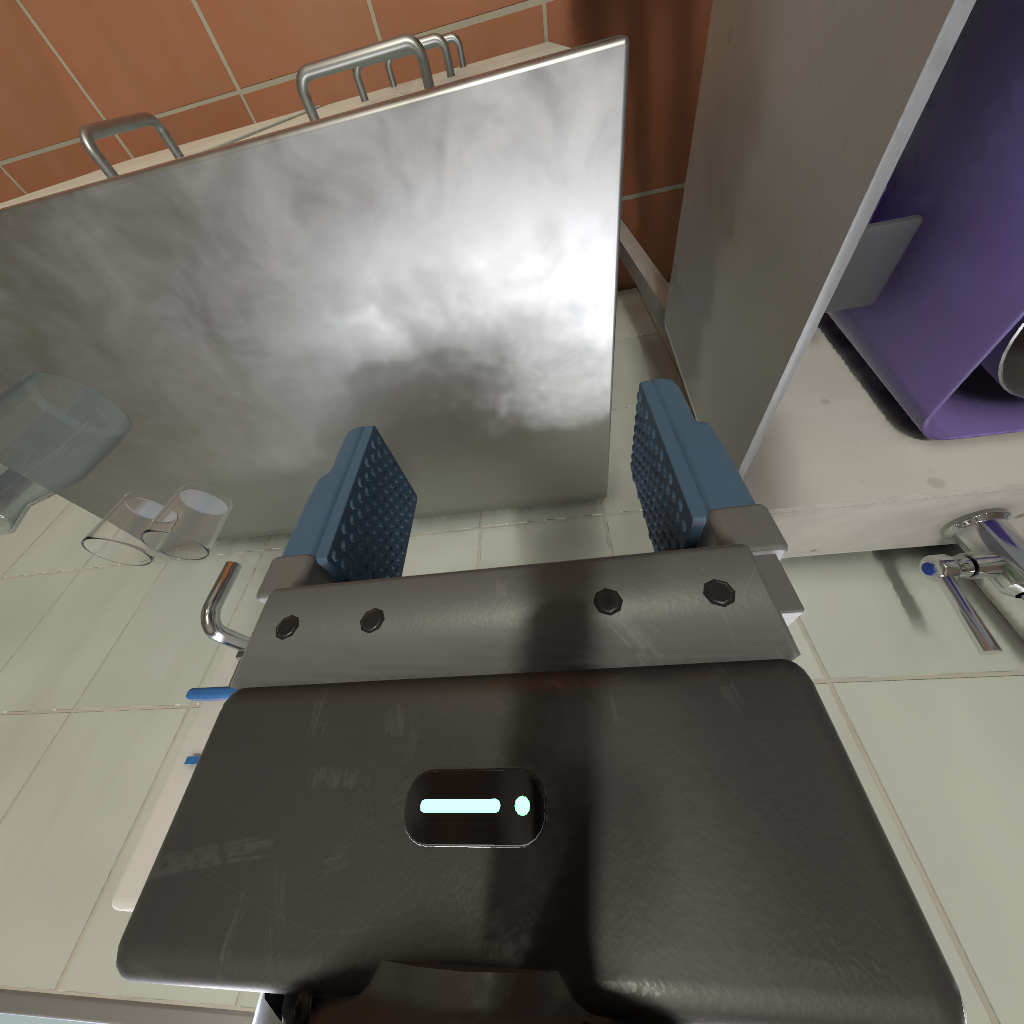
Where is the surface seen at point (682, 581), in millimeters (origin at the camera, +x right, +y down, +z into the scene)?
(29, 12, 62)

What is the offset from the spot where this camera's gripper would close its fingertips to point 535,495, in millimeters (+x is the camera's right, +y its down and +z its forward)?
(38, -4, 451)

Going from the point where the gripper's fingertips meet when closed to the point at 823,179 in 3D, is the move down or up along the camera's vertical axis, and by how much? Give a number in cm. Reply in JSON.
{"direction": "up", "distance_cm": 16.6}

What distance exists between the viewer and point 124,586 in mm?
663

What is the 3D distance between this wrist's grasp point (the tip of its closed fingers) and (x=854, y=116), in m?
0.252

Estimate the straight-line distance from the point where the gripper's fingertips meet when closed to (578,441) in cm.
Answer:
37.9

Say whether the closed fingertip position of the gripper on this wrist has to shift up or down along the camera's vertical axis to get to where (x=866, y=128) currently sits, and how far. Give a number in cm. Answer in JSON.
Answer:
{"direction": "up", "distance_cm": 16.3}

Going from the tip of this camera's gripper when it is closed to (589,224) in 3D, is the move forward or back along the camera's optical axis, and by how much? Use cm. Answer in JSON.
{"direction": "forward", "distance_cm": 17.2}

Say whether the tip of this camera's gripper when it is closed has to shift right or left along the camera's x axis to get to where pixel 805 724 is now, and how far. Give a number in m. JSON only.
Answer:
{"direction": "right", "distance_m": 0.038}

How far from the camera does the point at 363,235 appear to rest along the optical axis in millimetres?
307

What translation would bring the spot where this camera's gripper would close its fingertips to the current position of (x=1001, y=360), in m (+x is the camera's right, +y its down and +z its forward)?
(0.447, -0.115, 0.203)

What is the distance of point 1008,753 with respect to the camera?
33.7 cm

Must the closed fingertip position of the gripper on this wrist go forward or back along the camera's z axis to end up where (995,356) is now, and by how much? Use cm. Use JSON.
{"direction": "forward", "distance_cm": 20.7}

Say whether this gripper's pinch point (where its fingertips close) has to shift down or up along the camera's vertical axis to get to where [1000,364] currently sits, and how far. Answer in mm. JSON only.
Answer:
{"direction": "up", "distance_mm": 113}

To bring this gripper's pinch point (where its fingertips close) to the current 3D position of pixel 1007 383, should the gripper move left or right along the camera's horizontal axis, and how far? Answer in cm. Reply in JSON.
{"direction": "right", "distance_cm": 49.6}

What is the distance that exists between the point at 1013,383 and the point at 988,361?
0.189 feet

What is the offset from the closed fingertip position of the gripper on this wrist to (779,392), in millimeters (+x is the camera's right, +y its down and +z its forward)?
(197, -65, 139)

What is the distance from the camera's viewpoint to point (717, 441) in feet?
0.289

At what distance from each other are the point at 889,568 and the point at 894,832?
0.282 metres

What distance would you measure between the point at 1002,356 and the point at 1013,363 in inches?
4.32
